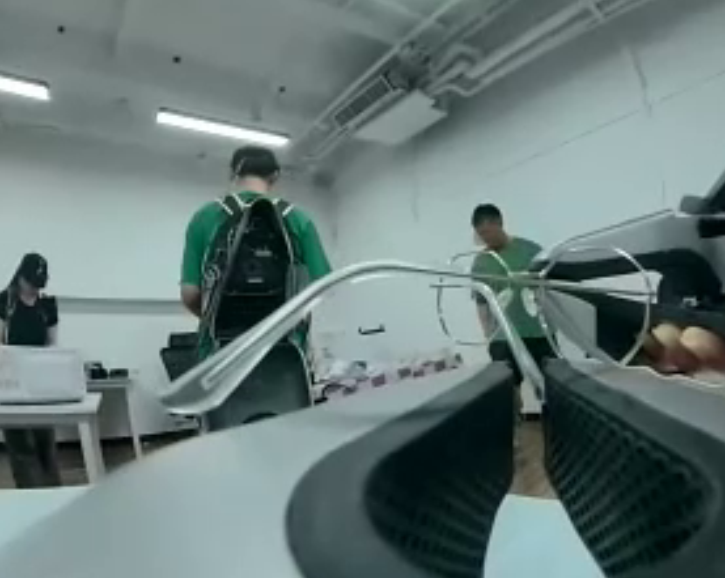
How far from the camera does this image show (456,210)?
146.28 inches

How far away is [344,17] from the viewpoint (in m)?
2.689

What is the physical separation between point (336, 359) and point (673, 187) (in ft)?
8.364

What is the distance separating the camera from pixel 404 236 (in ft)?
14.421

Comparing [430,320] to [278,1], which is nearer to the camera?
[278,1]

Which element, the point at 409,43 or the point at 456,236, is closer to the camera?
the point at 409,43

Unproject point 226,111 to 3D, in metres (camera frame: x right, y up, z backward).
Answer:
(-1.536, 1.767, -4.103)

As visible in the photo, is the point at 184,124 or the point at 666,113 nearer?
the point at 666,113

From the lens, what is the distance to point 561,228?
2792mm

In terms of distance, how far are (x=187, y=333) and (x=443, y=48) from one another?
11.979 feet

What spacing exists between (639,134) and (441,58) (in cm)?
179.6

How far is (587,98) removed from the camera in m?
2.447

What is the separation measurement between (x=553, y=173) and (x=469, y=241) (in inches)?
41.91

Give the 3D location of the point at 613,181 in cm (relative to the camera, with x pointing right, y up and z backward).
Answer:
(177.4, 71.7, -237.5)

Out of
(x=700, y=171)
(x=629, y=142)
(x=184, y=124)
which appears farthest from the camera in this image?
(x=184, y=124)

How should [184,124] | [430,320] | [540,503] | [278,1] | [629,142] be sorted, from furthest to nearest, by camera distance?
[430,320]
[184,124]
[278,1]
[629,142]
[540,503]

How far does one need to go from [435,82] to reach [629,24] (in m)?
1.711

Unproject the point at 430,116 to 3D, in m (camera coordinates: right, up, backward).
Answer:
(0.582, 1.642, -3.554)

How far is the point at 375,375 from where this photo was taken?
2.354 meters

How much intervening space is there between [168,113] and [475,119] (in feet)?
8.954

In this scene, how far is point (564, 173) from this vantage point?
106.99 inches

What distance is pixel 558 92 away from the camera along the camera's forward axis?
2.652 metres

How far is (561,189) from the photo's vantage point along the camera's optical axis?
2.751 metres
